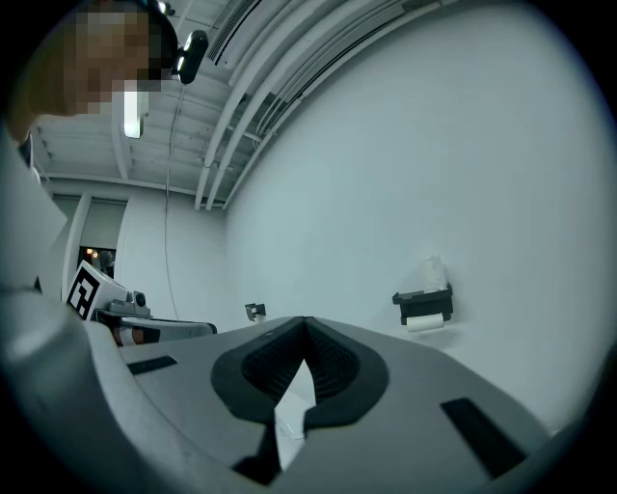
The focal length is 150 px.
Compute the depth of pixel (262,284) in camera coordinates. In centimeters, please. 115
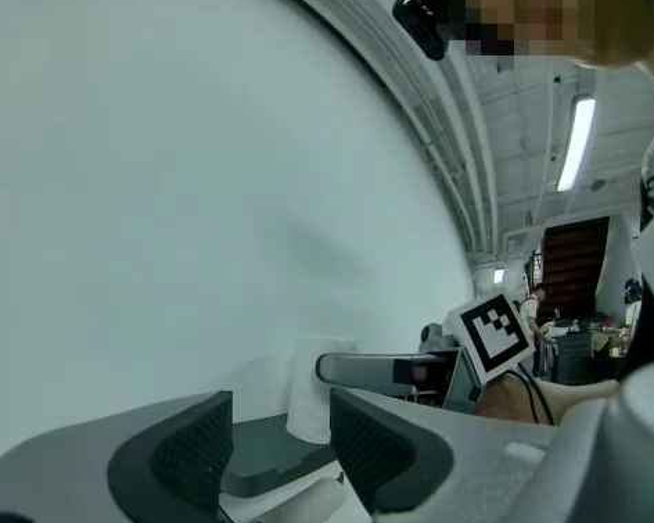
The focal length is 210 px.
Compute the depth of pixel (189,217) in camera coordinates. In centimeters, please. 18
